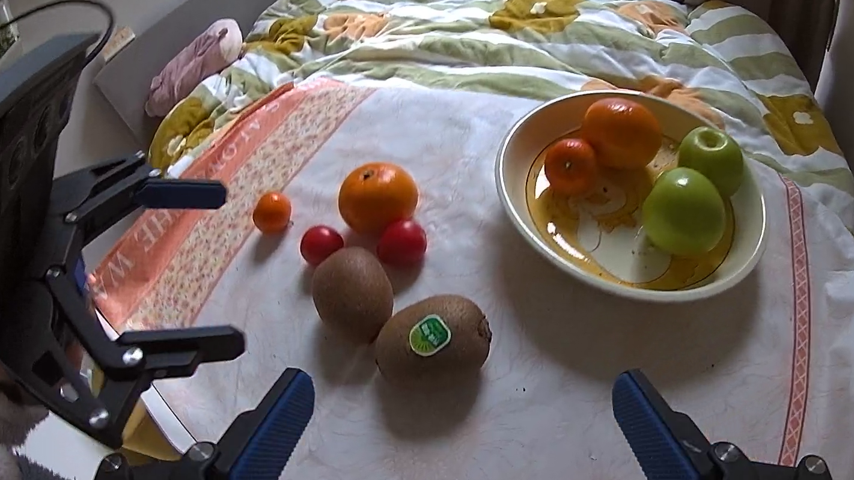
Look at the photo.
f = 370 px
Input: If this photo were cut into a left photo and a right photo, which one, right or left, would the yellow bowl at (595, 238) mostly be missing from?
Output: left
Input: If the green apple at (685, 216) were pushed directly toward the centre of the photo, which way would it move in the image, right or left?
Output: left
Input: Would cropping away the left half of this picture keep the part of the yellow bowl at (595, 238) in view?
Output: yes
Input: From the camera's viewpoint, on which side of the green apple is the large orange at (377, 194) not located: left or right?
Output: right
